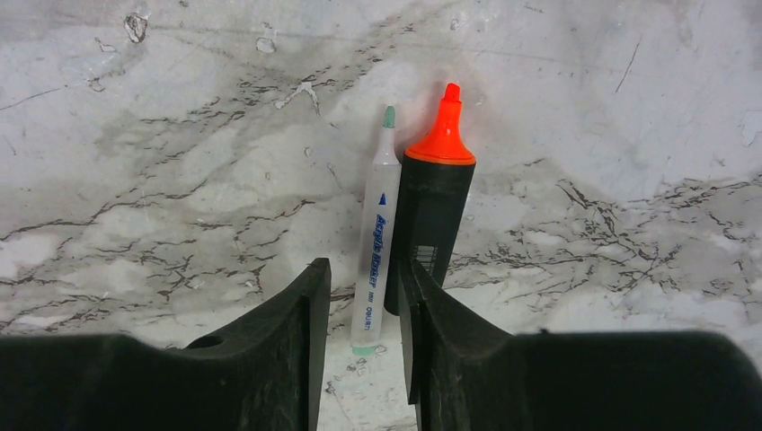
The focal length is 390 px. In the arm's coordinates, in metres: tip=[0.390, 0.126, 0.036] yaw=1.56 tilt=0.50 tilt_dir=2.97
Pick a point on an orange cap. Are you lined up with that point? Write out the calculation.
Orange cap: pixel (440, 148)
Spot straight below the gripper: (364, 253)
Error right in the image ≈ 0.029 m
Error up in the image ≈ 0.043 m
Image right, in the arm's axes = (cos(yaw), sin(yaw)) = (cos(1.56), sin(1.56)) = (0.011, 1.000)
Image up, in the arm's axes = (-sin(yaw), cos(yaw)) = (-1.000, 0.011)
Move = error right × image right + error up × image up = 0.029 × (0.011, 1.000) + 0.043 × (-1.000, 0.011) = (-0.043, 0.029) m
New position = tip + move = (0.390, 0.126) + (-0.043, 0.029) = (0.347, 0.155) m
Distance to move = √((-0.043)² + 0.029²) = 0.052 m
Lined up (within 0.02 m)? 0.052 ≥ 0.02, so no
